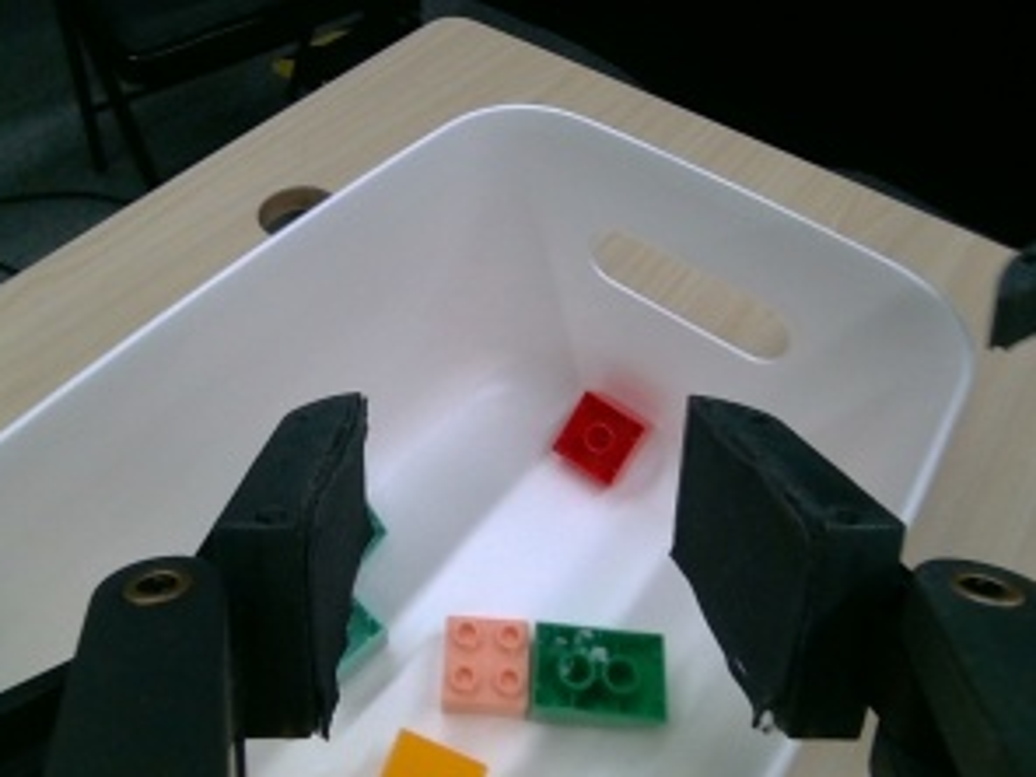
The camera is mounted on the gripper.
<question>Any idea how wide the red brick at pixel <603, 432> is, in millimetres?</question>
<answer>31</answer>
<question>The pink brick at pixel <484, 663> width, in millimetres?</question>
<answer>31</answer>
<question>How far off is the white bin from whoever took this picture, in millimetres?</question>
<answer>319</answer>
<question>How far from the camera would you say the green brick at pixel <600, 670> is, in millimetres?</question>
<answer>275</answer>
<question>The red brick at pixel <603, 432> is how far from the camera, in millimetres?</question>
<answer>334</answer>
